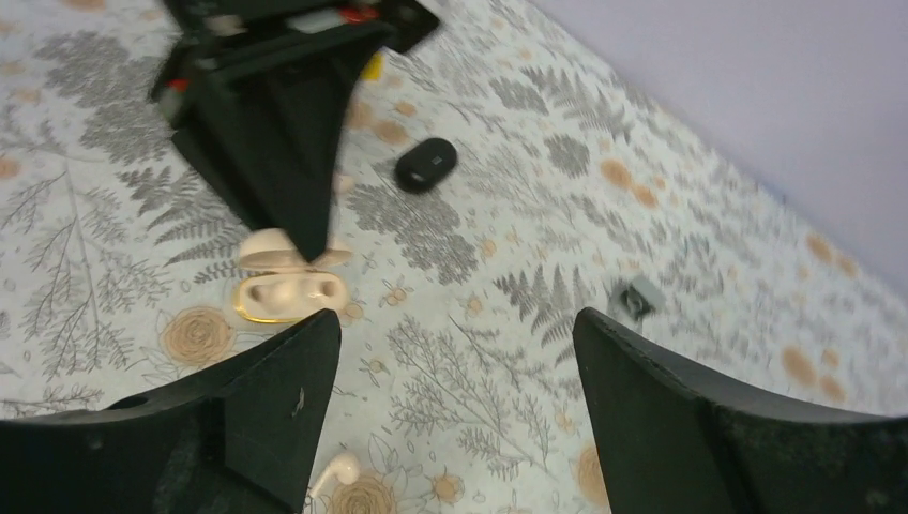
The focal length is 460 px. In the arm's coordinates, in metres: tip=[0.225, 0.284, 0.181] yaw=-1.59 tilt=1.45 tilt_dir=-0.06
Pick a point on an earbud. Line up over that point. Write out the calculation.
Earbud: at (345, 468)
Spot straight below the gripper: (369, 434)
Gap right in the picture ≈ -0.013 m
Gap up in the picture ≈ -0.020 m
Picture right, in the arm's axes = (cos(yaw), sin(yaw)) = (cos(-1.59), sin(-1.59)) = (-0.019, -1.000)
Picture up, in the arm's axes = (-sin(yaw), cos(yaw)) = (1.000, -0.019)
Move = gap right · picture right + gap up · picture up = -0.013 · (-0.019, -1.000) + (-0.020) · (1.000, -0.019) = (-0.020, 0.013) m
Goal = tip + move = (0.225, 0.284) + (-0.020, 0.013) = (0.205, 0.297) m
Distance to move = √((-0.020)² + 0.013²) = 0.024 m
Already lined up (within 0.02 m)? 0.024 ≥ 0.02, so no
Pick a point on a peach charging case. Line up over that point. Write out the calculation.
Peach charging case: at (278, 297)
Spot straight below the gripper: (369, 434)
Gap right in the picture ≈ -0.061 m
Gap up in the picture ≈ 0.033 m
Picture right, in the arm's axes = (cos(yaw), sin(yaw)) = (cos(-1.59), sin(-1.59)) = (-0.019, -1.000)
Picture up, in the arm's axes = (-sin(yaw), cos(yaw)) = (1.000, -0.019)
Move = gap right · picture right + gap up · picture up = -0.061 · (-0.019, -1.000) + 0.033 · (1.000, -0.019) = (0.034, 0.060) m
Goal = tip + move = (0.225, 0.284) + (0.034, 0.060) = (0.259, 0.344) m
Distance to move = √(0.034² + 0.060²) = 0.069 m
Already lined up (within 0.02 m)? 0.069 ≥ 0.02, so no
